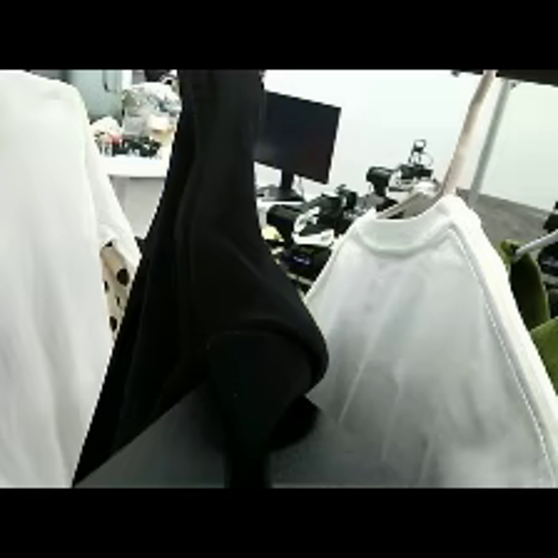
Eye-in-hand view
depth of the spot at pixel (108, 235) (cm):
85.9
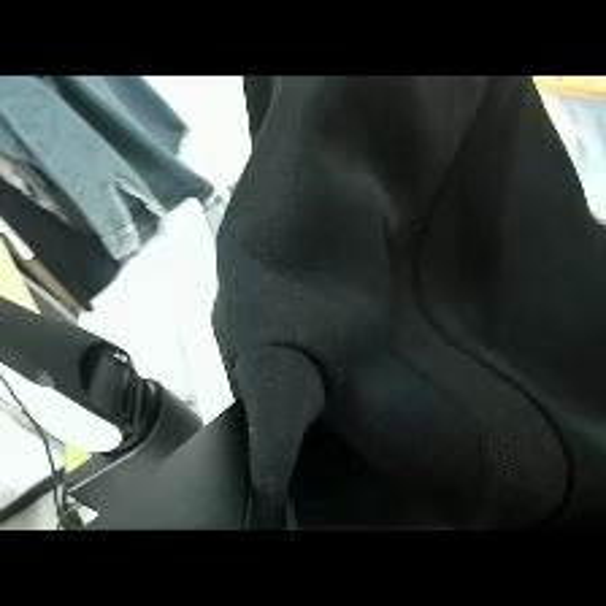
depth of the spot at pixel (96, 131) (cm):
116.2
